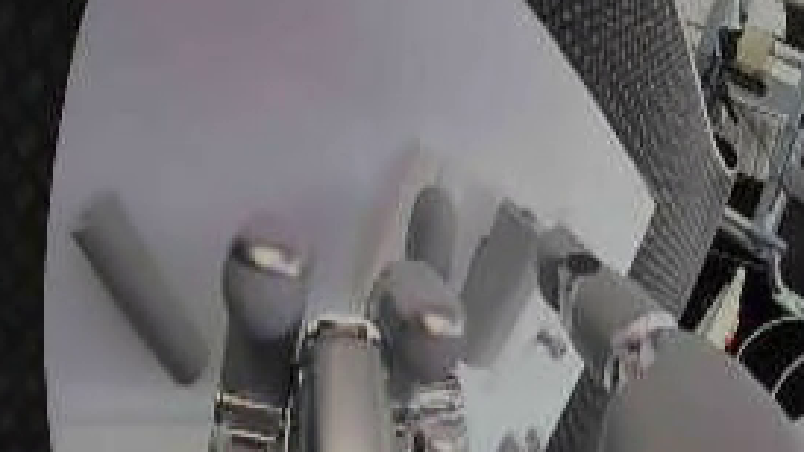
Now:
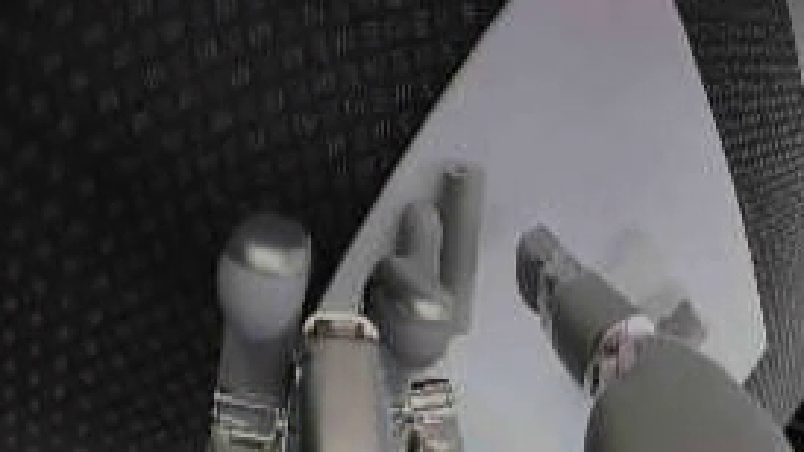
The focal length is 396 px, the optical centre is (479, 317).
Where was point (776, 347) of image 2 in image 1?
[668, 202]
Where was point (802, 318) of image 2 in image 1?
[694, 162]
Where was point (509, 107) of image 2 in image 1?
[156, 85]
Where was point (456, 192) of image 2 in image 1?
[98, 240]
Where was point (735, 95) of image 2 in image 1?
out of view
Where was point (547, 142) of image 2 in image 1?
[226, 98]
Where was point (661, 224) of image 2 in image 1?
[451, 123]
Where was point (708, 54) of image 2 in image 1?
out of view
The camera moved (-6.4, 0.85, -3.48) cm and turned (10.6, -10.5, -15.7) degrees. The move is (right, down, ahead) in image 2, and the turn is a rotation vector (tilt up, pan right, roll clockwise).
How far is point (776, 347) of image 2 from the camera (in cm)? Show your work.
In image 1: (668, 202)
Lens distortion: too large to triangulate
Depth ≈ 36.7 cm
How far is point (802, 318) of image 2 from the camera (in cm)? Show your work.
In image 1: (694, 162)
Lens distortion: too large to triangulate
Depth ≈ 38.3 cm
